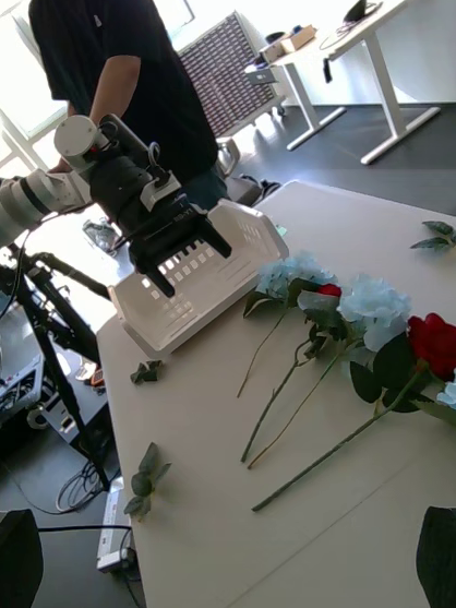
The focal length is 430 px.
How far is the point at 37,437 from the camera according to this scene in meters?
2.472

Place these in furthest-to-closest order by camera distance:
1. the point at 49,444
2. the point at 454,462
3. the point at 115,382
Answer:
the point at 49,444 > the point at 115,382 > the point at 454,462

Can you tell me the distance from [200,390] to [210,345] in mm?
113

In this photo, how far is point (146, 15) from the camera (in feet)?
3.829

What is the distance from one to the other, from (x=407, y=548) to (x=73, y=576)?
5.300 ft

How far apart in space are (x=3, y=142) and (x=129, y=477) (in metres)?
4.430

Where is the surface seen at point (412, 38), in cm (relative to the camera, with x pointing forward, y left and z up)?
(264.0, -112.9, 162.1)

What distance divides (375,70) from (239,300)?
2.311 metres

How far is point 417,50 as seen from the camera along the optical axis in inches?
105.10

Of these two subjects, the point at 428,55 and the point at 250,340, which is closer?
the point at 250,340

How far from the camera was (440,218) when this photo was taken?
0.773 metres

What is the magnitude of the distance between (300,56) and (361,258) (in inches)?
94.71

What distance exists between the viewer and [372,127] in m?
3.154

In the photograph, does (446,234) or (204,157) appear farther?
(204,157)

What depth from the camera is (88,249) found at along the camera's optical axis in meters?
4.340

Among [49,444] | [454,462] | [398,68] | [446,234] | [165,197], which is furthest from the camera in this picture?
[398,68]

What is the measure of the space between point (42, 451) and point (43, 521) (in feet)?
1.618

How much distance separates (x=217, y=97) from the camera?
14.358 feet

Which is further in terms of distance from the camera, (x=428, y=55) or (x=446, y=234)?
(x=428, y=55)

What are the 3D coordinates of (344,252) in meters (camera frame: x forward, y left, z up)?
(0.852, -0.229, 0.101)

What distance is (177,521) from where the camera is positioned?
586mm

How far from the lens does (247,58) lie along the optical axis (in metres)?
4.283

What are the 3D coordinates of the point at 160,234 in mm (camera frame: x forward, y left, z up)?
(563, 88, 92)
